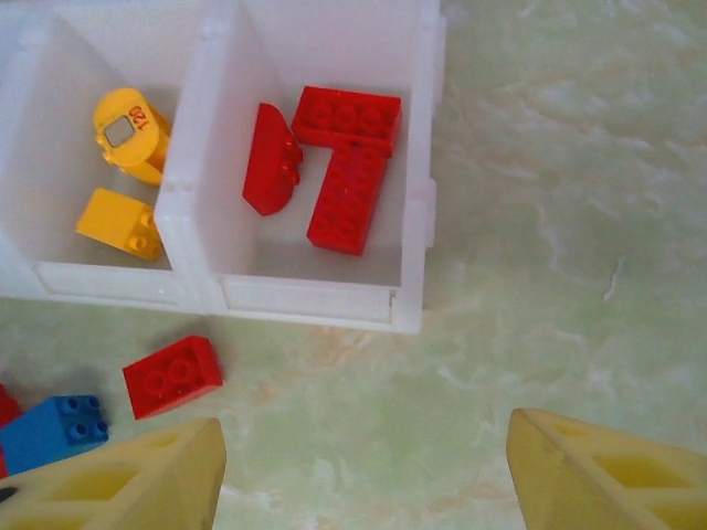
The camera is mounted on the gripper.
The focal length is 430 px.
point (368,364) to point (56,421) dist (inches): 7.1
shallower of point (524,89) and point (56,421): point (56,421)
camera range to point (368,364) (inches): 9.8
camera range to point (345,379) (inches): 9.9
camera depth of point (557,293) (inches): 9.5
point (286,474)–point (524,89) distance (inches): 11.0
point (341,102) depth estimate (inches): 10.6
